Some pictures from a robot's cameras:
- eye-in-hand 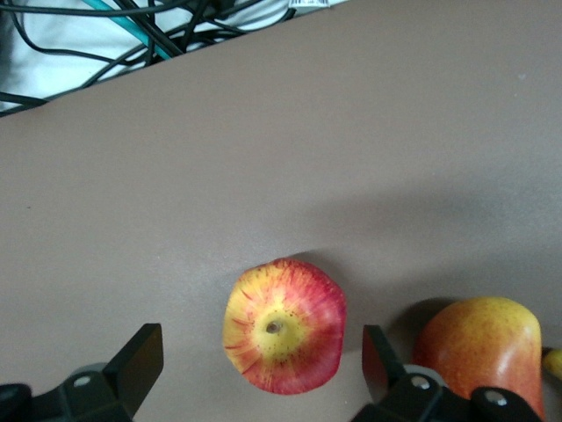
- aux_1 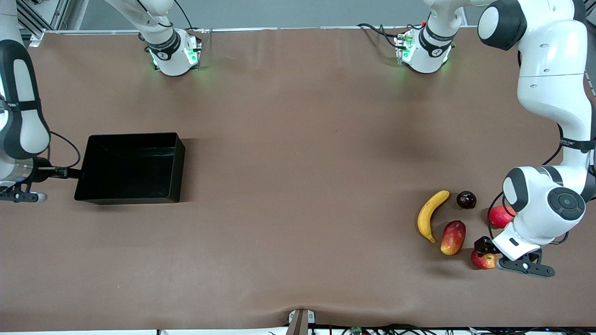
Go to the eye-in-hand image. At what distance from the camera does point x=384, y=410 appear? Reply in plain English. From the lens, point x=384, y=410 is about 8.6 cm away.
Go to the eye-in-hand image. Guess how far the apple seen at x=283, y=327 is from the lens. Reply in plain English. The depth of the apple seen at x=283, y=327 is 17.3 cm.
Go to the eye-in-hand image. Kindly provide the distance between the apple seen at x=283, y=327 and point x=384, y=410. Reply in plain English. The segment joining the apple seen at x=283, y=327 and point x=384, y=410 has a length of 9.2 cm.
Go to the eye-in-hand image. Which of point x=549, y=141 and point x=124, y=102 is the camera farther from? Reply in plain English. Comparing how far point x=549, y=141 and point x=124, y=102 are from the camera, the farther is point x=124, y=102.
